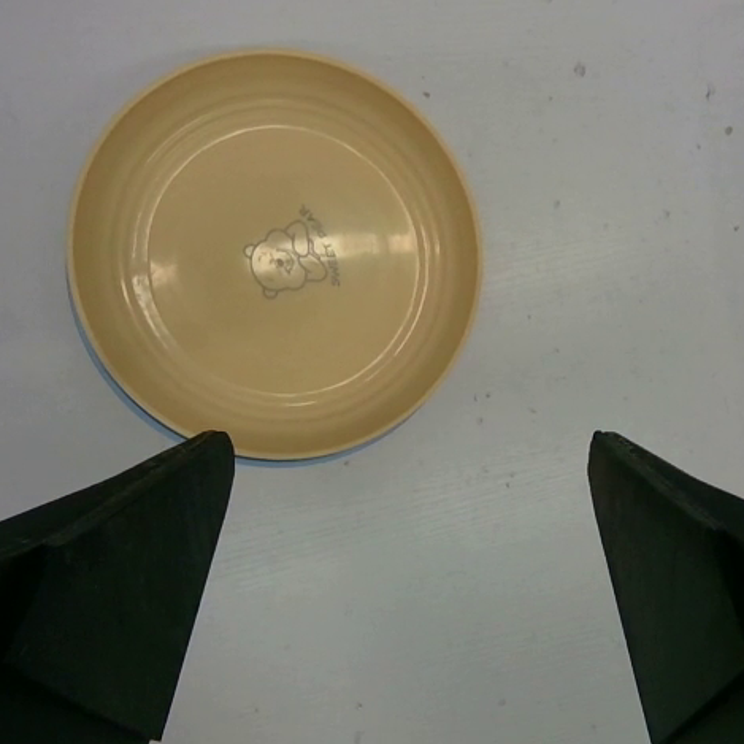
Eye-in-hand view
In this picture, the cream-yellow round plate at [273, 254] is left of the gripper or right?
left
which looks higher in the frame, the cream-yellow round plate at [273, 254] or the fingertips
the cream-yellow round plate at [273, 254]
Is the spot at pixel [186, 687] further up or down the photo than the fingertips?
down
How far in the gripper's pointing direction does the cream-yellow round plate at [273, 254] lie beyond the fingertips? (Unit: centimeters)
17.8
